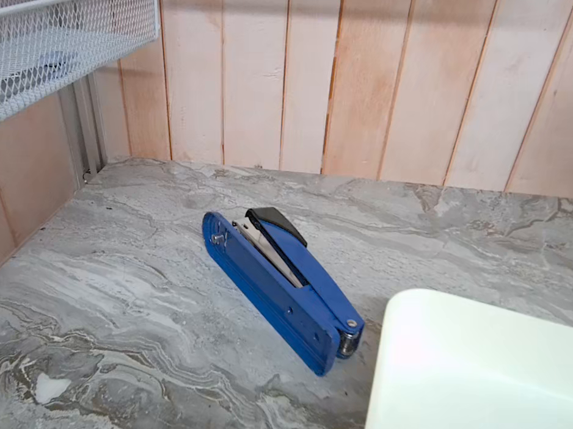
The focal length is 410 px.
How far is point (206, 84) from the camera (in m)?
0.464
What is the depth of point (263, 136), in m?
0.476
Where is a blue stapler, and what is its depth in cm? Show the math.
Pixel: (258, 249)
Opposite edges: (254, 305), (311, 255)
Apparent size = sqrt((311 - 254)**2 + (305 - 255)**2) = 76 px
Physical size ~ 5.2 cm
Depth = focal length * physical size / apparent size = 410 * 5.2 / 76 = 28.1 cm
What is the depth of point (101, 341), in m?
0.269
